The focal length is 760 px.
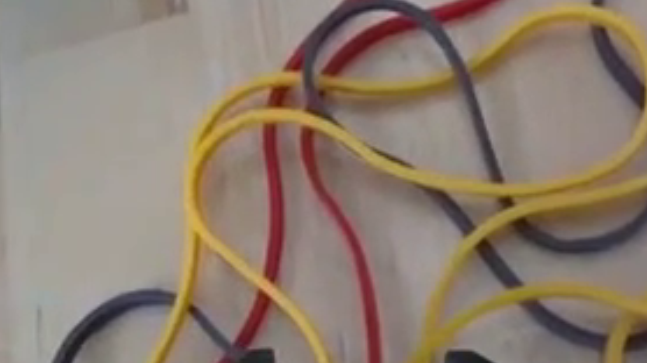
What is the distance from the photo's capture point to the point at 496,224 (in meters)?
0.127

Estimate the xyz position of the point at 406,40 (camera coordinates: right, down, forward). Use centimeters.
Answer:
(1.5, -2.6, 14.7)

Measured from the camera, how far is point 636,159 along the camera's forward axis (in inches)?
5.17

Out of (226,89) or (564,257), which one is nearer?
(564,257)

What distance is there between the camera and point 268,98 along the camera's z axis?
0.475 feet

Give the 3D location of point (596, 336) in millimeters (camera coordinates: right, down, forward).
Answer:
(43, 25, 119)

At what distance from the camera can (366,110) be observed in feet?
0.466

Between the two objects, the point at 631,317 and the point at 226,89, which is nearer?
the point at 631,317

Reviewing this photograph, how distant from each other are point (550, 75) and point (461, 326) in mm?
49

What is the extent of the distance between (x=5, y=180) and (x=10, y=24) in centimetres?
3.7

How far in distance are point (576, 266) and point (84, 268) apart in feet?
0.286

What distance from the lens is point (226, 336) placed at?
128 mm

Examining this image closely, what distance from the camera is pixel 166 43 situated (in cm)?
15.5

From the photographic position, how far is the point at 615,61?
0.451ft

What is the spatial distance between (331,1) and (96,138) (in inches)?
2.12

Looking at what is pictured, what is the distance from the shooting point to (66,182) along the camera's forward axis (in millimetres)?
146

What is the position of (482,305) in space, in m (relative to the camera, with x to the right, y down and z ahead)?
(0.026, 0.021, 0.123)

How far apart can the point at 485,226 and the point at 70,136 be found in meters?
0.082

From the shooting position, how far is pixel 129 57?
155mm

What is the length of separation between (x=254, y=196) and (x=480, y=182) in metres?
0.040
